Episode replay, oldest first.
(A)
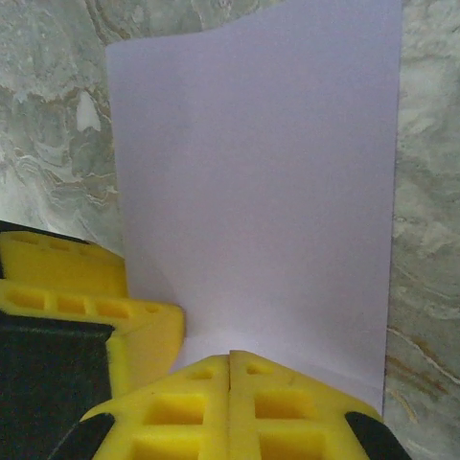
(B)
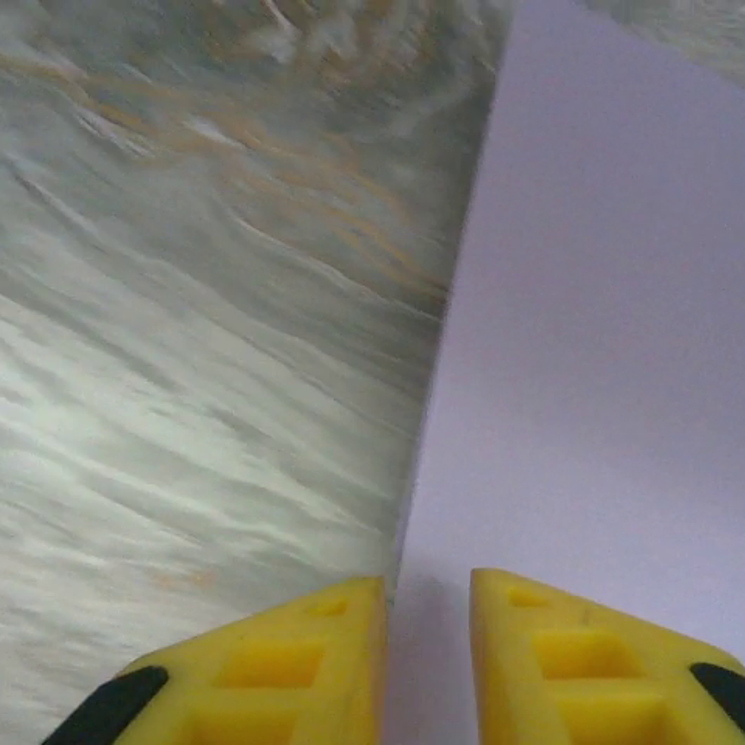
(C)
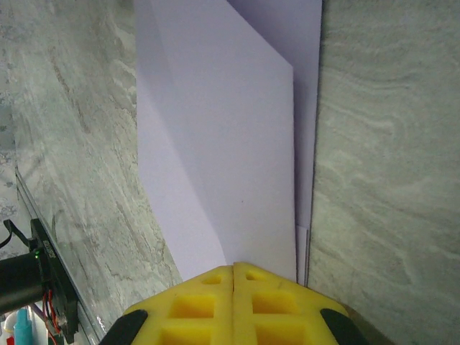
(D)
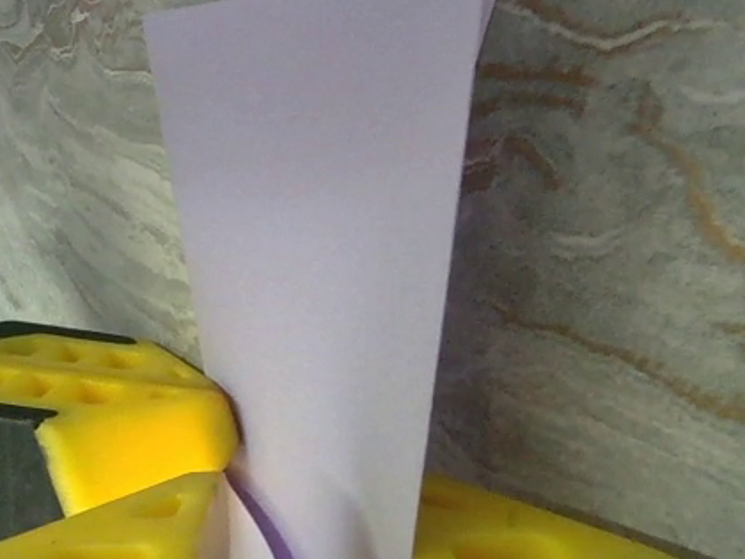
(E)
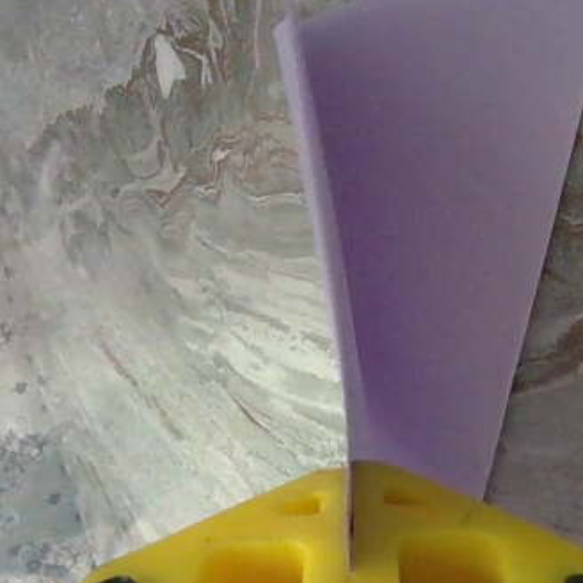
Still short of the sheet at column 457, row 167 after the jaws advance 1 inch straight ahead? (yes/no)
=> yes
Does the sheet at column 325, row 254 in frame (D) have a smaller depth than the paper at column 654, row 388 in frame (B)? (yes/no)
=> yes
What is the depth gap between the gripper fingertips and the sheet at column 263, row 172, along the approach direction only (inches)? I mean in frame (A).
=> 1.3 inches
